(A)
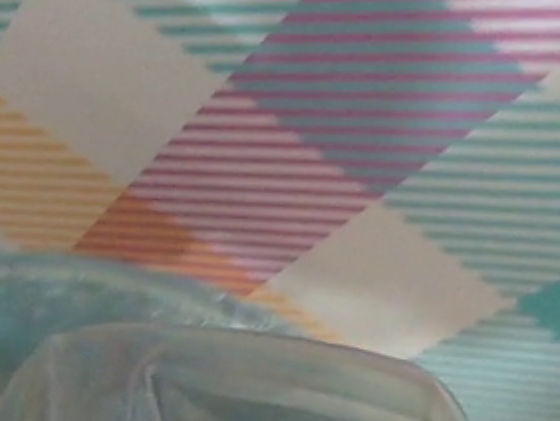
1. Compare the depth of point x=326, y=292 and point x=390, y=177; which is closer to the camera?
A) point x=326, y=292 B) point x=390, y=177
B)
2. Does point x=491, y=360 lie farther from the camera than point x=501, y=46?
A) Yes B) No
A)
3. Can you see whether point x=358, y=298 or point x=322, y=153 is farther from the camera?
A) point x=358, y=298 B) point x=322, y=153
A)
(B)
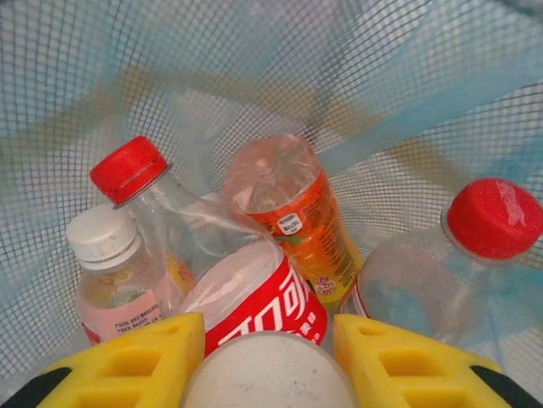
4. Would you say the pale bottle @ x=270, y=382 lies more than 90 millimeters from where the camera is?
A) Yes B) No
B)
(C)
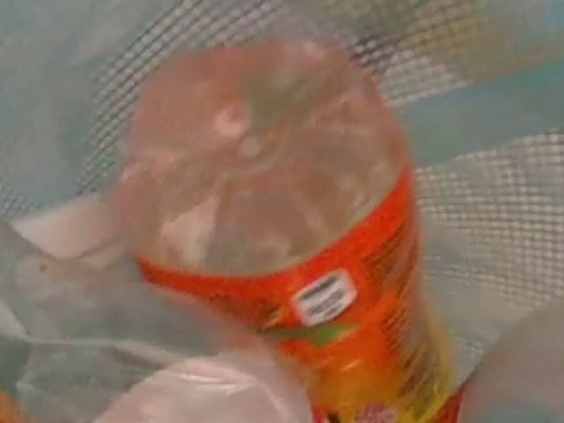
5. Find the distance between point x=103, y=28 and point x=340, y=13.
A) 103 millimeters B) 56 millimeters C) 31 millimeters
B)
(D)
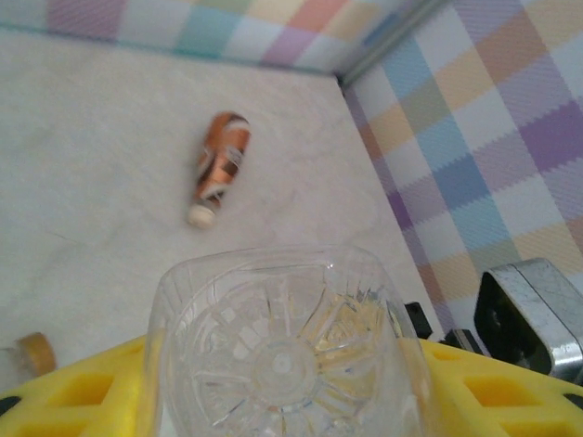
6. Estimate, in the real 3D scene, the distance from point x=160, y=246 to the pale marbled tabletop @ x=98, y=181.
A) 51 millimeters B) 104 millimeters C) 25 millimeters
B)
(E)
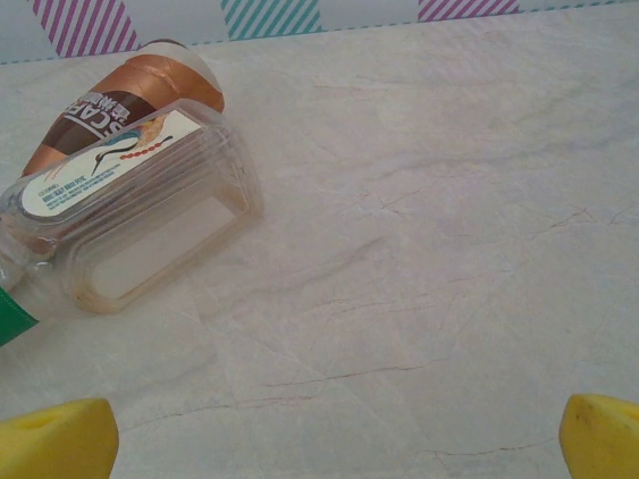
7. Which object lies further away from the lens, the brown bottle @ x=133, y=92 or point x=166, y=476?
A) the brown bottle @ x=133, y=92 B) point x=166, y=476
A)
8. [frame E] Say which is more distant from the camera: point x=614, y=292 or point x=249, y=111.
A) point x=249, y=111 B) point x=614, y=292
A)
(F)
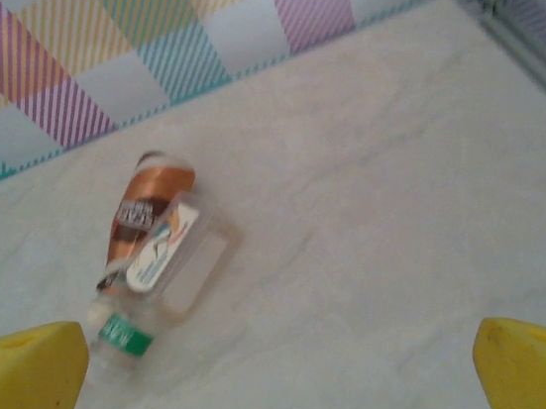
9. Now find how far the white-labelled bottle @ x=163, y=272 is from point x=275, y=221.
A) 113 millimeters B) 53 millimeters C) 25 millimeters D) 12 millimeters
A)
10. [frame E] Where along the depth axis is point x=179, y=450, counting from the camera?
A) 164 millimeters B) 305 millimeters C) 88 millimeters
A)
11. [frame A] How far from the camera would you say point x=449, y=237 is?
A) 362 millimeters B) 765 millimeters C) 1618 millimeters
A)
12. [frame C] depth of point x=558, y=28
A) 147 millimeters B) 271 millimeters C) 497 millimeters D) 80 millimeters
A)
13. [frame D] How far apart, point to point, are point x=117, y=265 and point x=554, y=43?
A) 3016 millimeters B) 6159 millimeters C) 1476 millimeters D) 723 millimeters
D)
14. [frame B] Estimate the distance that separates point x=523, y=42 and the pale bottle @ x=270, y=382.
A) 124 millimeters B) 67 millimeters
A)
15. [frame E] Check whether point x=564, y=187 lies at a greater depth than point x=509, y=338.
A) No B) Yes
B)
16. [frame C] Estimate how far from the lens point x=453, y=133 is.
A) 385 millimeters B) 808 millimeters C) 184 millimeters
C)
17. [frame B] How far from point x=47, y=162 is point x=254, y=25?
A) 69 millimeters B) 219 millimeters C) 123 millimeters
C)
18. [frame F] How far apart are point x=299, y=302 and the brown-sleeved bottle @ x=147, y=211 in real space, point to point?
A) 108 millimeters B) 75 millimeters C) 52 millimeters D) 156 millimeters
D)
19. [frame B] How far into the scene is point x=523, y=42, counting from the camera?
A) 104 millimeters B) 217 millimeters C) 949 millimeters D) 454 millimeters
A)
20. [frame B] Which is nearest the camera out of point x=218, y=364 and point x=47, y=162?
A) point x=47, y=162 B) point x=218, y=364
B)
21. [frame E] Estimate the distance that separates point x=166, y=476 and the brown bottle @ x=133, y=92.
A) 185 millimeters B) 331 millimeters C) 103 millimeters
A)
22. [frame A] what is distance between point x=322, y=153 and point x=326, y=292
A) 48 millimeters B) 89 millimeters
B)
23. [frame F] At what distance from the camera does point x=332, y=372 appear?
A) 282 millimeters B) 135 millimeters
A)
